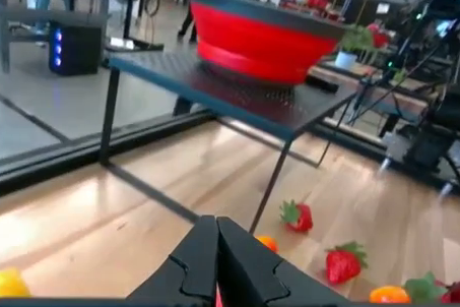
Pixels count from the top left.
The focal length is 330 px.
Q1. With only the camera's flash as light, would the fruit at (345,257) receive less flash light than the yellow lemon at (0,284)?
Options: no | yes
A1. yes

Q2. To get the fruit at (345,257) out of the picture by the longest sideways route, do I slide it right or left?
Options: right | left
A2. left

Q3. In a sideways sweep starting at the far right edge of the camera view, does the gripper line up with the yellow lemon after or before its current spot?
Options: after | before
A3. after

Q4. With the camera looking straight north, which compass direction, west or east, leads from the fruit at (345,257) toward the yellow lemon?
Options: east | west
A4. west

